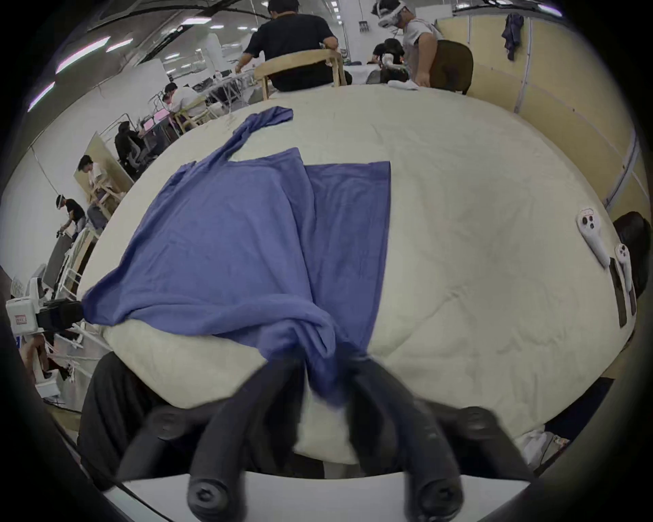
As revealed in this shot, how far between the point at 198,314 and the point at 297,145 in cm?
33.6

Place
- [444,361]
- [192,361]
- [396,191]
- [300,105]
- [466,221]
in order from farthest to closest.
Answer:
[300,105], [396,191], [466,221], [192,361], [444,361]

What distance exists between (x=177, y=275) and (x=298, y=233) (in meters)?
0.18

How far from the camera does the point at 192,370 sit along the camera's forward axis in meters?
0.15

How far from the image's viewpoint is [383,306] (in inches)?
6.15

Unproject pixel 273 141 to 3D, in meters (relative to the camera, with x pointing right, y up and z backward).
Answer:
(-0.119, 0.269, -0.368)

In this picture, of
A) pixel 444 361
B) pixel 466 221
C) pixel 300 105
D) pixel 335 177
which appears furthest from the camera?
pixel 300 105

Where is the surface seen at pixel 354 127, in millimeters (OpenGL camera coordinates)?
(58, 283, -342)

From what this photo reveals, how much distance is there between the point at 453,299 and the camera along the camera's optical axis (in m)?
0.15

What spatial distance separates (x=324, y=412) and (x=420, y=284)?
13.6cm

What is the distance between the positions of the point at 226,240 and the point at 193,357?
0.15 meters

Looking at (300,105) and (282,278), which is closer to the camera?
(282,278)

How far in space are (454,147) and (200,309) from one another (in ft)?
1.52

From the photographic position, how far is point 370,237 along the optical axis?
19.0 cm

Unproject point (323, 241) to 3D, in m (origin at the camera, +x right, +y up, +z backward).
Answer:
(-0.003, 0.020, -0.189)

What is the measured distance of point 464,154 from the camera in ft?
0.83

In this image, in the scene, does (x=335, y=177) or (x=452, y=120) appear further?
(x=452, y=120)

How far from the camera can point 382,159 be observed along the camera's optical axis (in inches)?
10.40

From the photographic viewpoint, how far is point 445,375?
11.7 centimetres

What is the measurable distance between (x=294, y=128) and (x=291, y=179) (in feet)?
0.77

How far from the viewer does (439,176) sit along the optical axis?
0.23 meters

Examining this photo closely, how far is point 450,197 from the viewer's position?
20.6cm

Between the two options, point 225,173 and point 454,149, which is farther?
point 225,173
